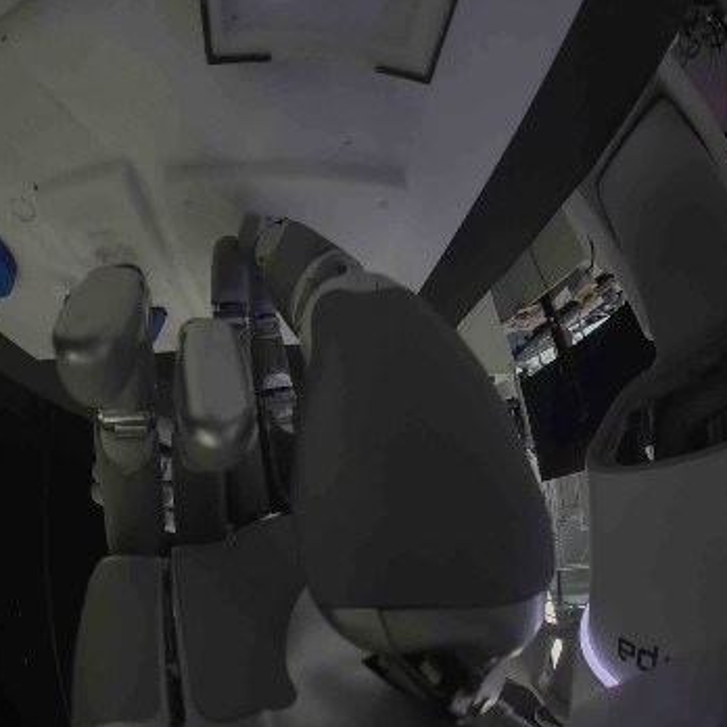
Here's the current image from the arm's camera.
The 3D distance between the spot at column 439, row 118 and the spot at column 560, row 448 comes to 112.5 cm.
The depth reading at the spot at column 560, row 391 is 92.4 cm.
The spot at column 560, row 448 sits 91.2 cm from the camera.
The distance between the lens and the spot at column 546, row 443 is 96.4 cm.
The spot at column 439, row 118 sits 10.1 cm from the camera.
